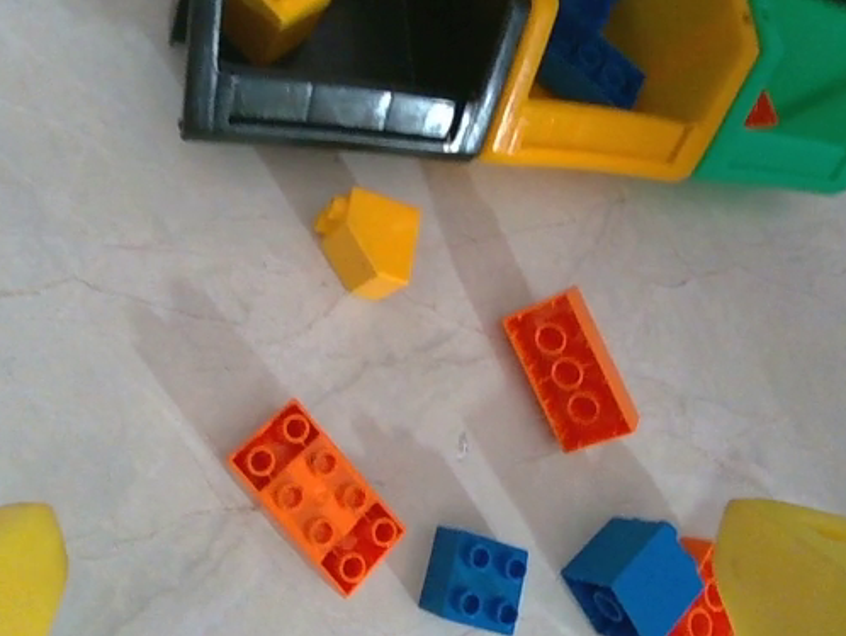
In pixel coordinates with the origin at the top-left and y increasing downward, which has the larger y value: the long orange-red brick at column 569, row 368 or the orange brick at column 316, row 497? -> The orange brick.
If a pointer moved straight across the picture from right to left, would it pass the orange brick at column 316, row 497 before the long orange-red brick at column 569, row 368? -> No.
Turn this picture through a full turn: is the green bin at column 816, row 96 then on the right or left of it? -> Right.
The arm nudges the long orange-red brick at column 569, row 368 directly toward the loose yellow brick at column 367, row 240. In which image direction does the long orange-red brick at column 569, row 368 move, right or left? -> Left.
